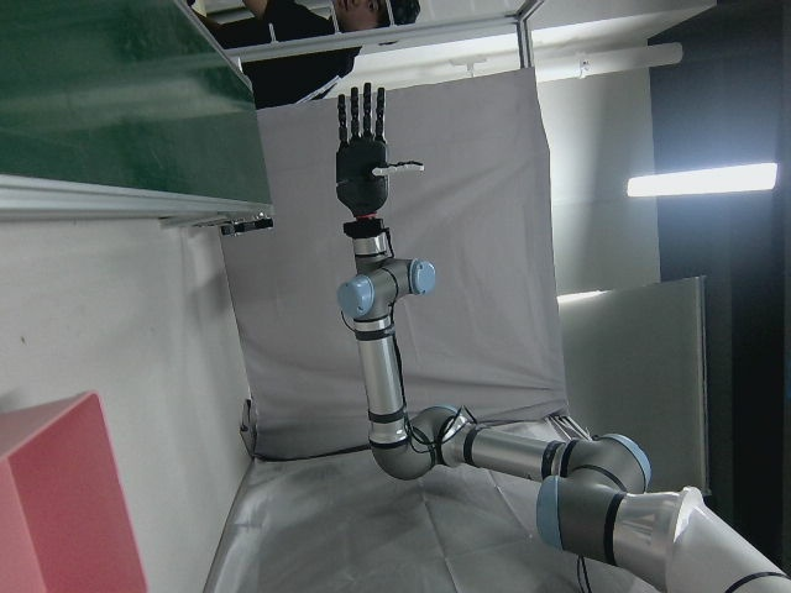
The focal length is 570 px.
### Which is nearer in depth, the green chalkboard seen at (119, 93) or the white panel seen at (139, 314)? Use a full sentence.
Comparing the green chalkboard seen at (119, 93) and the white panel seen at (139, 314), the smaller distance from the camera belongs to the green chalkboard.

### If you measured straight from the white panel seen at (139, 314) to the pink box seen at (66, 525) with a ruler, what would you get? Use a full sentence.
The 3D distance between the white panel seen at (139, 314) and the pink box seen at (66, 525) comes to 17.3 inches.

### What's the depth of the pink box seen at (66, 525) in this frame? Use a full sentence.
The camera is separated from the pink box seen at (66, 525) by 23.1 inches.

